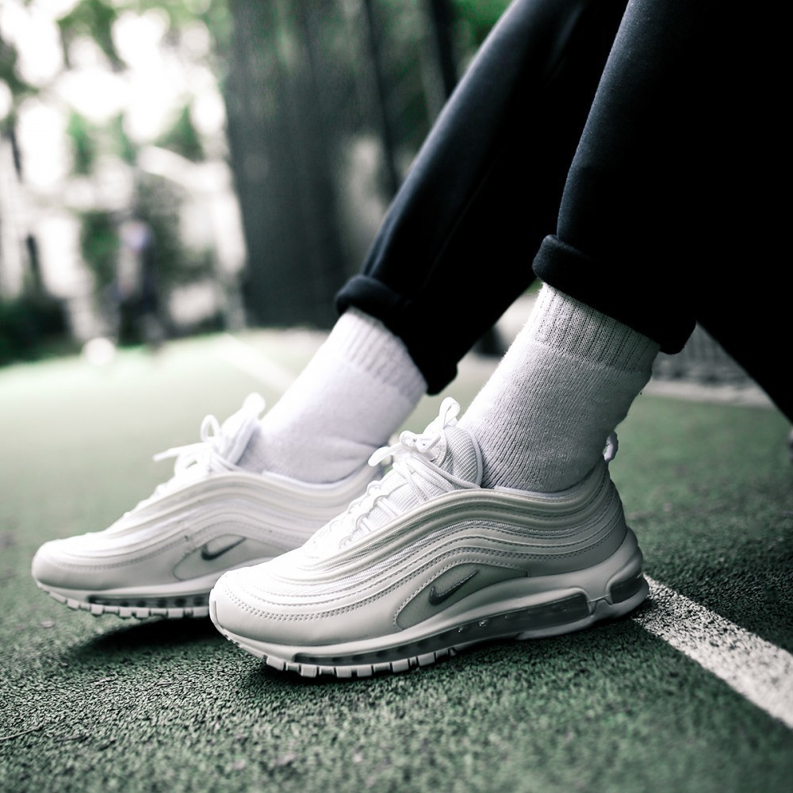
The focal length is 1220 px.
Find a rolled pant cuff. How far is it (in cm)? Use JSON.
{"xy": [615, 293], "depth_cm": 73.7}
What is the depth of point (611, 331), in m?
0.76
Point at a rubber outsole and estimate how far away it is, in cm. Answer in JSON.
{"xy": [450, 636], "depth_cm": 79.8}
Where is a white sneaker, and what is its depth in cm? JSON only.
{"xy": [434, 568], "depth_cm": 79.7}
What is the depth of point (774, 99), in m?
0.74
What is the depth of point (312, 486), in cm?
94.4
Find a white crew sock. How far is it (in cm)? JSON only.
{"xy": [557, 396], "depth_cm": 78.8}
